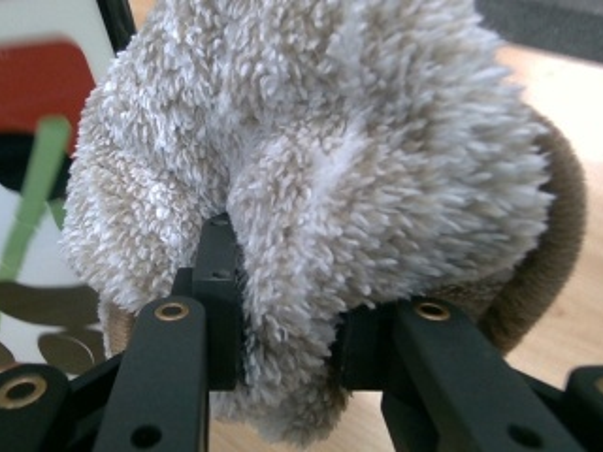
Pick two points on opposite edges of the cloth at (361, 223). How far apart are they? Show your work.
Actual size ~ 10.9 cm
Edge pixels: (66, 223), (585, 223)
Size in the image = 585 - 66 = 519 px
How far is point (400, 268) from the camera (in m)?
0.07
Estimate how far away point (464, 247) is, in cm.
6.7
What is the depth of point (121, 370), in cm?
5.7
